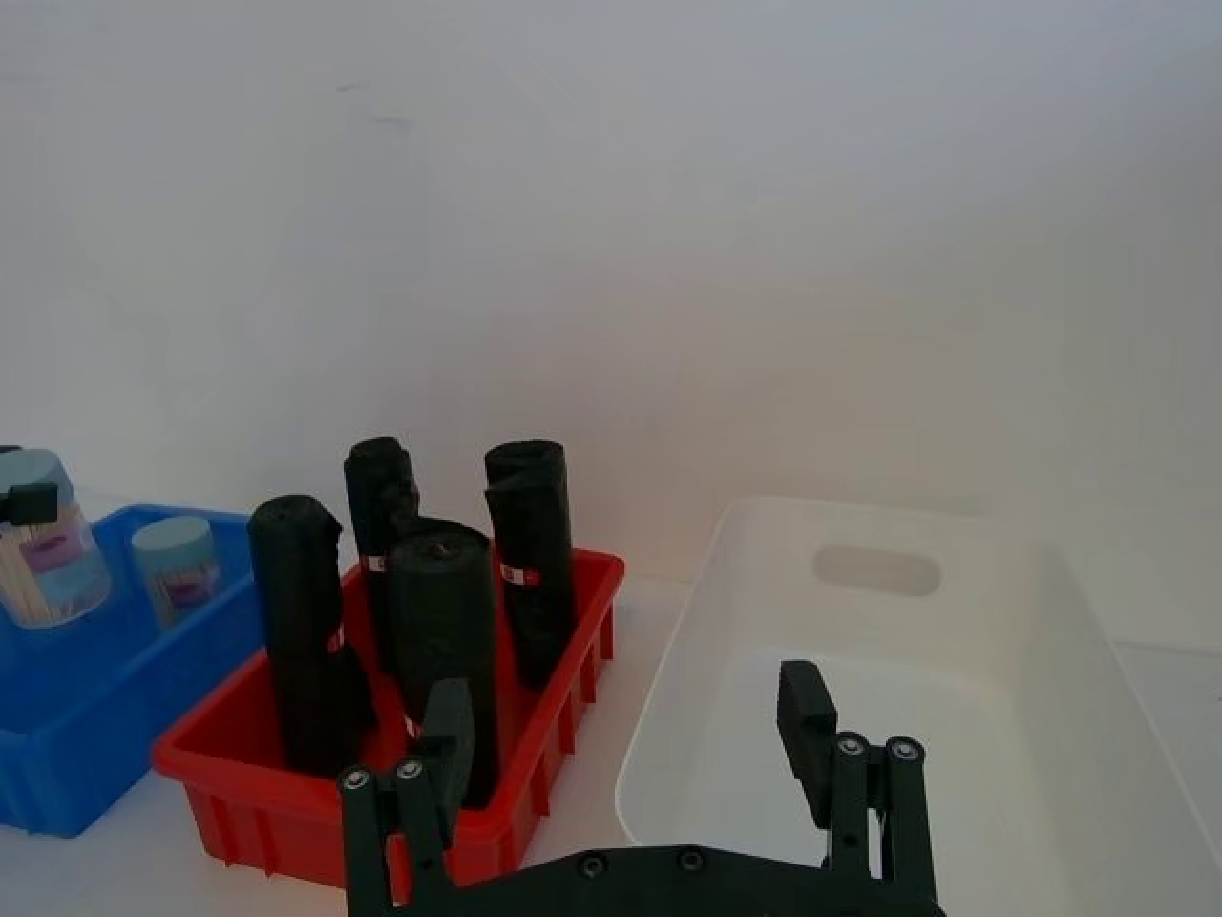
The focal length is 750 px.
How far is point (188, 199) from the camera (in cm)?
61.5
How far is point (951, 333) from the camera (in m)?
0.491
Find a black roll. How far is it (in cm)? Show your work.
Position in the image: (325, 705)
Endpoints: (266, 644), (341, 630)
Apparent size = √((341 − 266)² + (644 − 630)²) = 76 px
Physical size ≈ 3.7 cm
Depth = focal length × physical size ÷ apparent size = 750 × 3.7 ÷ 76 = 36.5 cm
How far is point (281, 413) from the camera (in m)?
0.671
